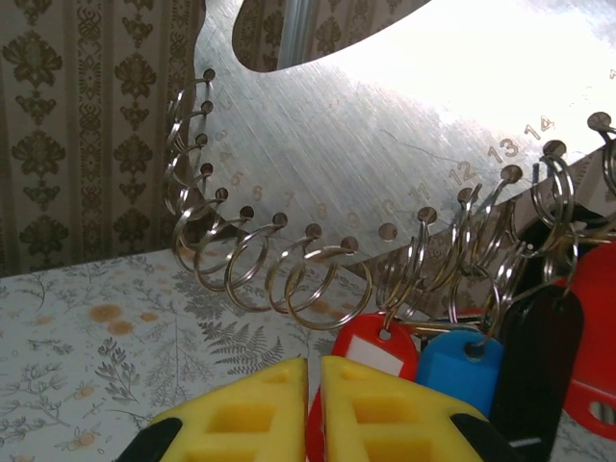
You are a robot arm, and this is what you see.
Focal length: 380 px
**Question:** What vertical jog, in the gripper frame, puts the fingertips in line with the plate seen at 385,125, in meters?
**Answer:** up 0.056

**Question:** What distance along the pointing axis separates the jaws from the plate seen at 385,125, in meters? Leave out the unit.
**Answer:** 0.023

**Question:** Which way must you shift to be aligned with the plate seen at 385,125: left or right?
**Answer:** right

